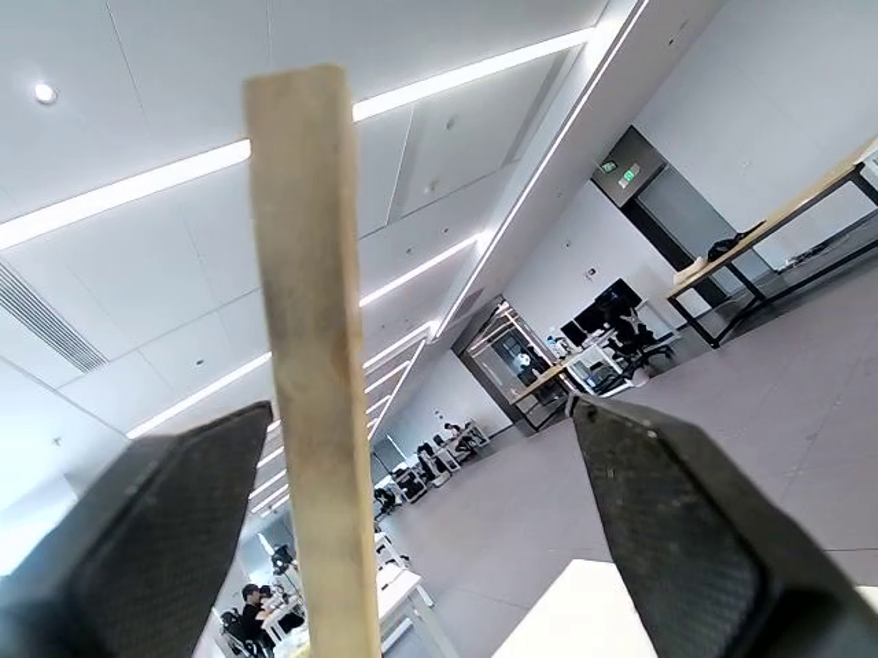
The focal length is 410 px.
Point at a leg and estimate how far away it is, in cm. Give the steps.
Location: (317, 357)
Edges: (272, 367), (361, 360)
Size in the image = sqrt((361 - 272)**2 + (367 - 360)**2) = 89 px
Actual size ~ 1.9 cm
Depth = focal length * actual size / size in the image = 410 * 1.9 / 89 = 8.8 cm
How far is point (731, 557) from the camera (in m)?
0.051
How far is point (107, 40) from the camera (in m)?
1.277
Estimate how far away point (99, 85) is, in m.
1.354
